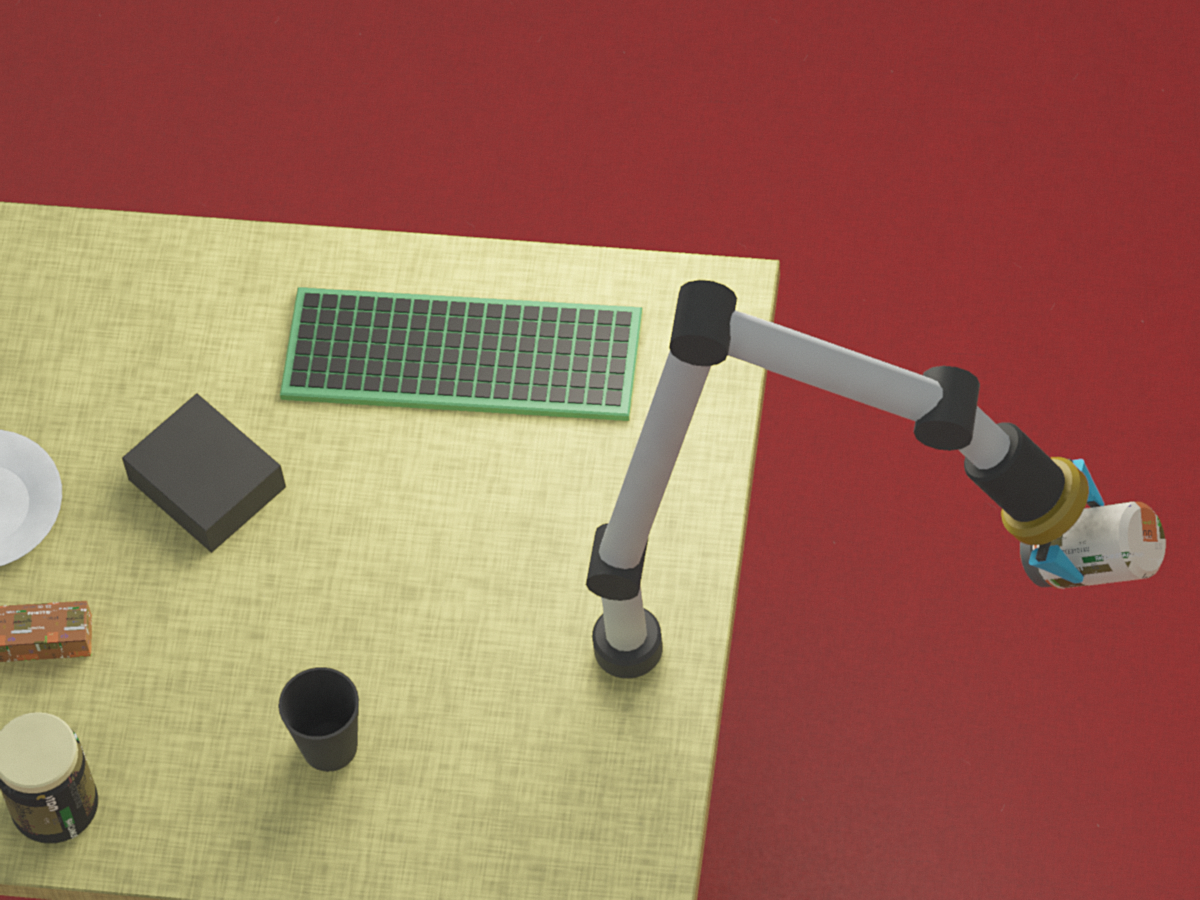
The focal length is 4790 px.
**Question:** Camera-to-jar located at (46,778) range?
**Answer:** 454 cm or so.

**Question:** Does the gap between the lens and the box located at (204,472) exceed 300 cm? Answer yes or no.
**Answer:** yes

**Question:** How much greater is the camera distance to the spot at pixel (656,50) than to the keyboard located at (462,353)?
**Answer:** by 117 cm

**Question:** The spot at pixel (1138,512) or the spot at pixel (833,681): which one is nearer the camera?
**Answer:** It's the spot at pixel (1138,512).

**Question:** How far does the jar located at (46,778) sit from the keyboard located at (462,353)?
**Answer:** It comes to 65 cm.

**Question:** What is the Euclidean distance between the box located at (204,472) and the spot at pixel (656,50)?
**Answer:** Just about 144 cm.

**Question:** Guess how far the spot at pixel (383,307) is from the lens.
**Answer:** That's 491 cm.

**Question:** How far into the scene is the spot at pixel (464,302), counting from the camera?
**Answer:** The depth is 490 cm.

